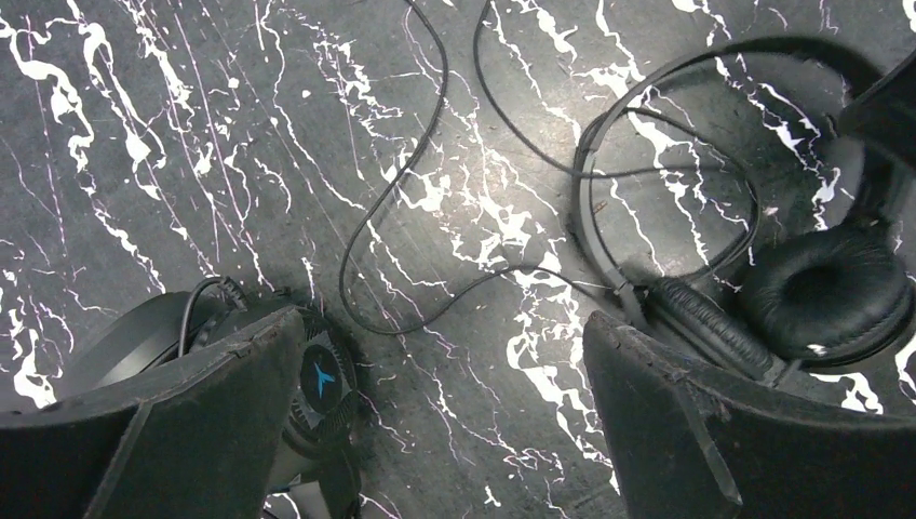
A point further along the ray from the blue logo near <325, 377> past the headphones near <822, 313> lies on which side of the headphones near <822, 313>, right or left?
Right
If a tool sweeps the blue logo near <325, 377> leftward in the camera image, does the blue logo near <325, 377> get closer to the headphones near <822, 313>?
No
